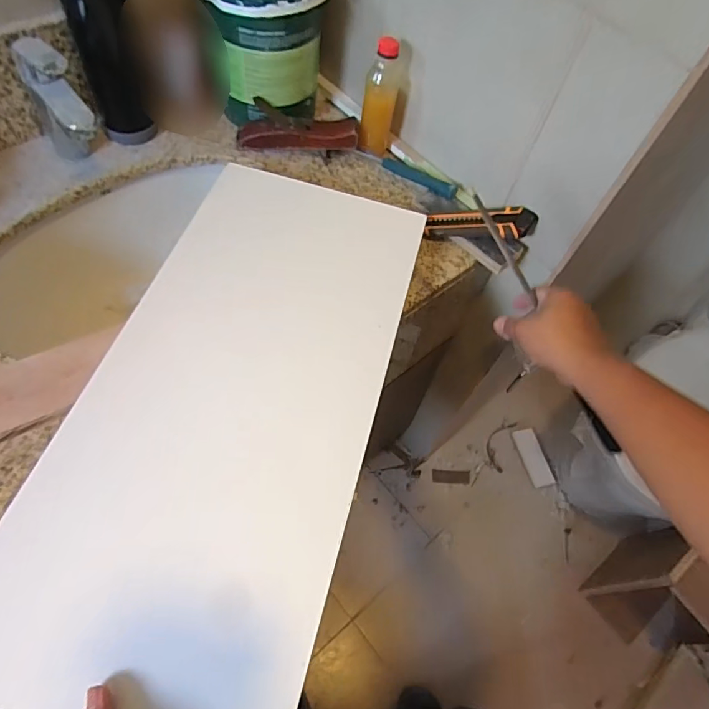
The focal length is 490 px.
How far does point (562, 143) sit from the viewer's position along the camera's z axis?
0.623 meters

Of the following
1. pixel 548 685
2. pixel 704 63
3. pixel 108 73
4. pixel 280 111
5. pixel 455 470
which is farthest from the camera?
pixel 455 470

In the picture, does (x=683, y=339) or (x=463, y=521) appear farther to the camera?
(x=463, y=521)

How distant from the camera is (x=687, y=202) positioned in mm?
1395

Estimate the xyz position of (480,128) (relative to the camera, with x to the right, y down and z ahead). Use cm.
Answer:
(18.4, -33.0, 71.0)

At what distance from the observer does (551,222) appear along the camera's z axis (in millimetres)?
697

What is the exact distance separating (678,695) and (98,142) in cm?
175.4

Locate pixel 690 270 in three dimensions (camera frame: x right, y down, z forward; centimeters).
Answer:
(104.0, -25.9, 150.6)

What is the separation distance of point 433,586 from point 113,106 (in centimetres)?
129.5

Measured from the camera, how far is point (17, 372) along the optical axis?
56.0 cm

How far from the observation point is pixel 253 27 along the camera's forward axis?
68.8cm

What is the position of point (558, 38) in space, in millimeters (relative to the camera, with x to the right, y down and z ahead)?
(238, -369, 568)

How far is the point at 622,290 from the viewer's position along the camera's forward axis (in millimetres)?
1708

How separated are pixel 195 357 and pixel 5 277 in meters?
0.297

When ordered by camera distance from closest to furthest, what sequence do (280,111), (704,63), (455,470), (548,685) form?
(704,63) < (280,111) < (548,685) < (455,470)

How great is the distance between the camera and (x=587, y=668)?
1.259 metres

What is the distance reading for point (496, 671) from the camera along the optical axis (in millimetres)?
1219

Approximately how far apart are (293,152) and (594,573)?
1.311 metres

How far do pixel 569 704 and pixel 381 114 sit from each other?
1.424 m

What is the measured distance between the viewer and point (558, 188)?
2.174 feet

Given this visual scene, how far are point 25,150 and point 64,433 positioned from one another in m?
0.511

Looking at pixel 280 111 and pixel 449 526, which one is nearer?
pixel 280 111

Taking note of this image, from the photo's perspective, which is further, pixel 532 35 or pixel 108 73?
pixel 108 73
